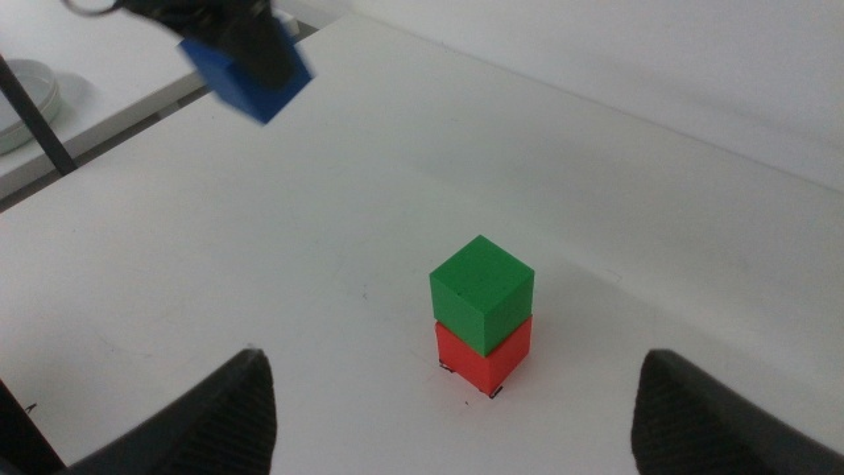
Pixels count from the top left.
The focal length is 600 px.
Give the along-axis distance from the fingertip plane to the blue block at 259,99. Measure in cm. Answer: around 25.6 cm
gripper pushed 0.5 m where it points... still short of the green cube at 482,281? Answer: no
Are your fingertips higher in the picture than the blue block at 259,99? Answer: no
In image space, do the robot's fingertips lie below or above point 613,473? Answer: above
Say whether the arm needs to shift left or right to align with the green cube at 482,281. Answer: right
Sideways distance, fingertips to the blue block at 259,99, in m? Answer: 0.103 m to the left
